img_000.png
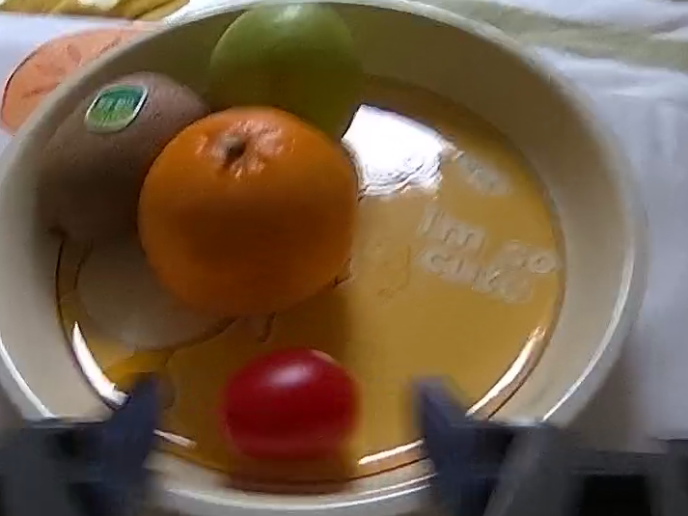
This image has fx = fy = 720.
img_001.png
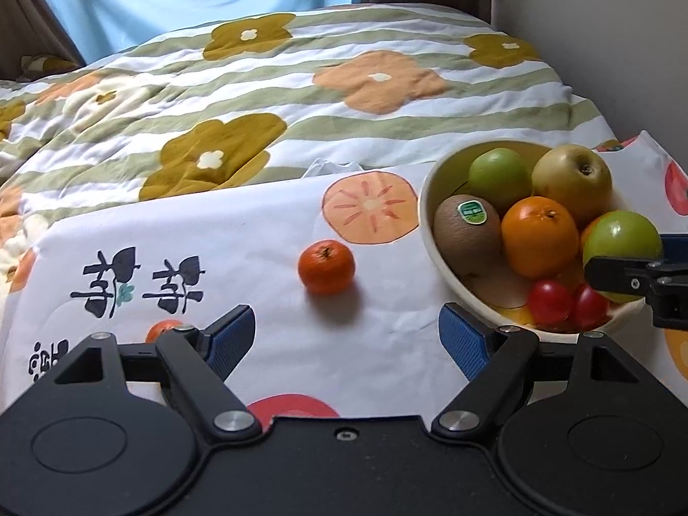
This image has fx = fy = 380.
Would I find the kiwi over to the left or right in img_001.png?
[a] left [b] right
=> b
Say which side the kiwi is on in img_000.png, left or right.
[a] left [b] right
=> a
